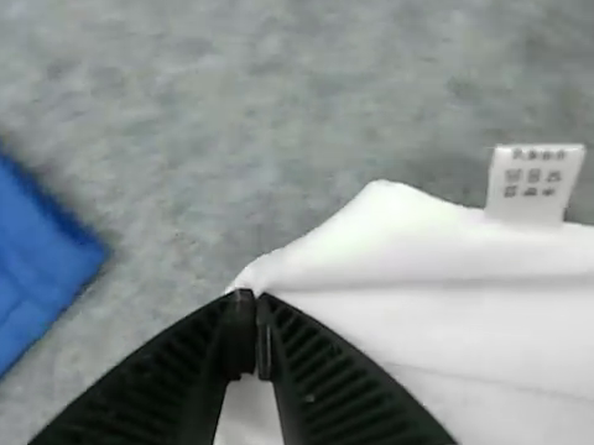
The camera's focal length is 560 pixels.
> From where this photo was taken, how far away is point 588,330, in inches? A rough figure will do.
5
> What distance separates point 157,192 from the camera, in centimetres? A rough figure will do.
13
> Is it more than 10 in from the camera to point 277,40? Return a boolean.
False
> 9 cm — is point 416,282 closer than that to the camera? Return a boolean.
False
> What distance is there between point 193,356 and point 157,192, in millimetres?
42
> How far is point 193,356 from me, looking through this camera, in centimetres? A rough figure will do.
10
